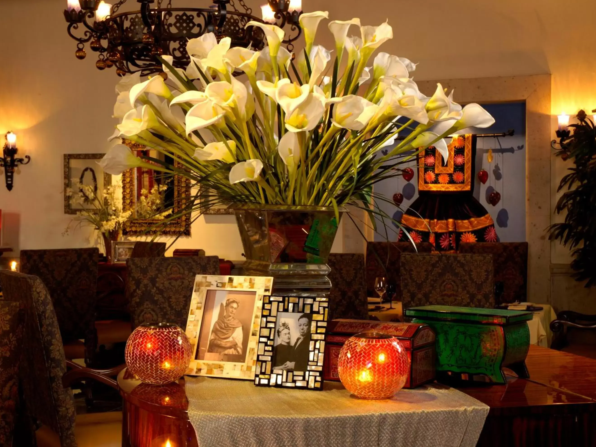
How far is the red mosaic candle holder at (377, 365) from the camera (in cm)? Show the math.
Edge pixels: (337, 365), (409, 366)
Actual span ≈ 13.7 cm
Span in the image = sqrt((409 - 337)^2 + (366 - 365)^2) = 72 px
Focal length ≈ 700 px
Depth = focal length * actual span / span in the image = 700 * 13.7 / 72 = 133.2 cm
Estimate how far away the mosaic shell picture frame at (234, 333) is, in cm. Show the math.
Edge pixels: (228, 275), (228, 378)
Actual span ≈ 22.1 cm
Span in the image = 378 - 275 = 103 px
Depth = focal length * actual span / span in the image = 700 * 22.1 / 103 = 150.2 cm
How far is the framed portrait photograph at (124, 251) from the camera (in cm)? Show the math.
Edge pixels: (111, 243), (135, 243)
Actual span ≈ 22.9 cm
Span in the image = 135 - 111 = 24 px
Depth = focal length * actual span / span in the image = 700 * 22.9 / 24 = 667.9 cm
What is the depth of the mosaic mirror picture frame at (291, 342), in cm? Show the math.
Edge pixels: (290, 294), (290, 387)
Actual span ≈ 18.9 cm
Span in the image = 387 - 294 = 93 px
Depth = focal length * actual span / span in the image = 700 * 18.9 / 93 = 142.3 cm
